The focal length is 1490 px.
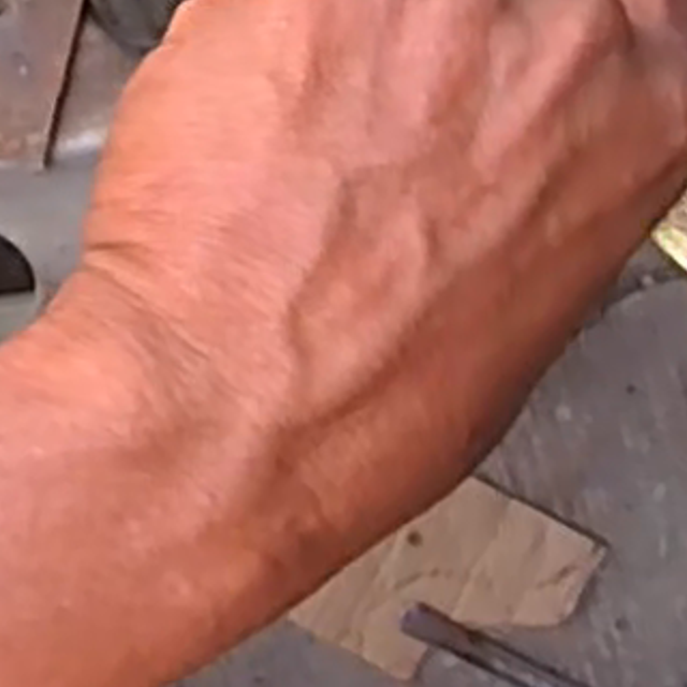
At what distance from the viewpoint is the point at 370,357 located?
21.0 centimetres

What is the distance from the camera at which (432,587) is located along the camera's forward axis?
2.141 ft

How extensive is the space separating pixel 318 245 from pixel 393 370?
0.021 metres

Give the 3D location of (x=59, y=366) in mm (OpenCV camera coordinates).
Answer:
(-39, 3, 203)

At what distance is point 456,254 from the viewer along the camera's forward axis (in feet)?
0.701

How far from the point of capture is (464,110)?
214 millimetres

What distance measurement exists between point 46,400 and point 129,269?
0.023 meters

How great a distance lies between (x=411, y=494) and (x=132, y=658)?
0.048 m

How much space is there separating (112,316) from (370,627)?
467 millimetres

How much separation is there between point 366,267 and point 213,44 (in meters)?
0.040

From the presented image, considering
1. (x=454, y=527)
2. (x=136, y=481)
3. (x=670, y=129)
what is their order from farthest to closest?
1. (x=454, y=527)
2. (x=670, y=129)
3. (x=136, y=481)

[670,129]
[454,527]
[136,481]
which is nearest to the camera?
[136,481]

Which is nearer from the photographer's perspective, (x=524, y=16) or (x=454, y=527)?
(x=524, y=16)

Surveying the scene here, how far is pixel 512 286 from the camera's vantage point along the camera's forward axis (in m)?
0.219

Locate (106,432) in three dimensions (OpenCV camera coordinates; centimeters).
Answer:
(-3.2, 1.2, 20.1)

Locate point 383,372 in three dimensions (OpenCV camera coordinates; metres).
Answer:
(0.006, 0.004, 0.211)

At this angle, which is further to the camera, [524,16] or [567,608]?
[567,608]

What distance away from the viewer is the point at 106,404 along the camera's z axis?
20.2cm

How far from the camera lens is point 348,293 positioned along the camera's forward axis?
0.209 meters

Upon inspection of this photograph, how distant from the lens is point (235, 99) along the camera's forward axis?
212mm

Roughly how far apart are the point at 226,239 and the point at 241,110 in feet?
0.062

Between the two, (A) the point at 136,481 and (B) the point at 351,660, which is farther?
(B) the point at 351,660

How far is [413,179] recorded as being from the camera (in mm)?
212
